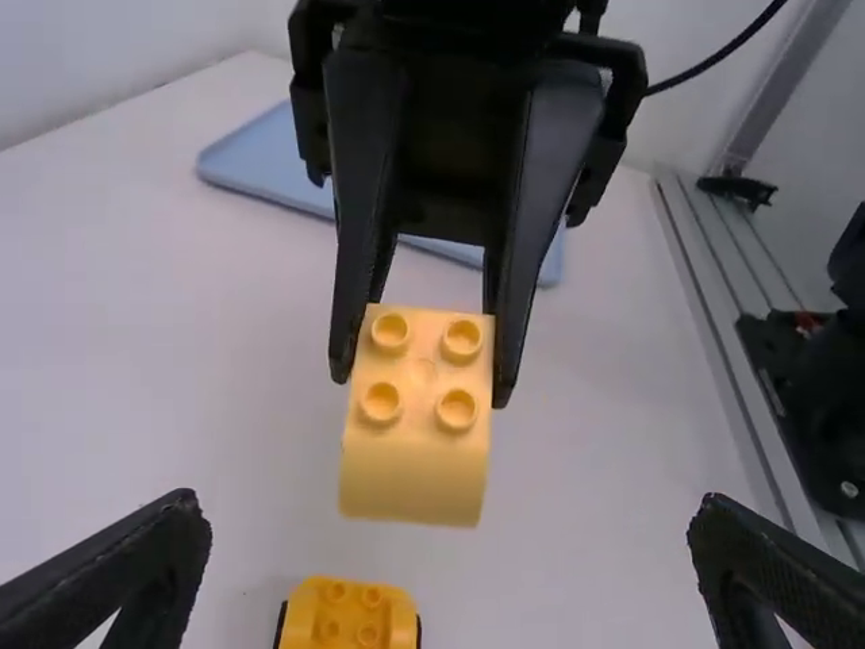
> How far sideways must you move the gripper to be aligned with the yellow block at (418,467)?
0.6 centimetres to the left
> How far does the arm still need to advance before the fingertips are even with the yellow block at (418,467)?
roughly 1.7 centimetres
